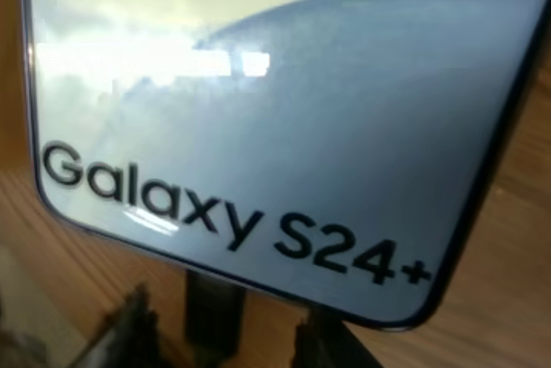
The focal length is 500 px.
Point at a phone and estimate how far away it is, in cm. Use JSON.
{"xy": [290, 17], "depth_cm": 6.8}
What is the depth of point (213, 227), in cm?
8.5
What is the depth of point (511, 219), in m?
0.329
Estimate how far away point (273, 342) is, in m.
0.430
